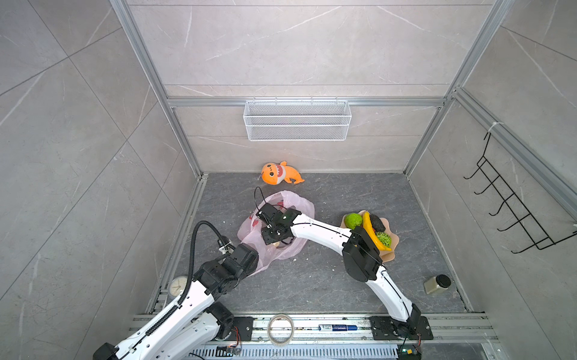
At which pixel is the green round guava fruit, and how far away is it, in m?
(351, 220), 0.924 m
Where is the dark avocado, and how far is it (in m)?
(378, 226), 0.932 m
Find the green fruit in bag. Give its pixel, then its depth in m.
(383, 237), 0.885 m
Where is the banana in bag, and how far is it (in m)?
(367, 216), 0.945 m
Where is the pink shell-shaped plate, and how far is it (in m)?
(386, 256), 0.887 m
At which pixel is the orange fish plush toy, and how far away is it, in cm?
(273, 173), 111.3 cm
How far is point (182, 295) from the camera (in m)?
0.484
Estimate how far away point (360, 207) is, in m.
1.087
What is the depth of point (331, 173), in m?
1.236
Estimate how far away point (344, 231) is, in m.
0.589
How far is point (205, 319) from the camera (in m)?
0.621
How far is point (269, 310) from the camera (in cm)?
79.2
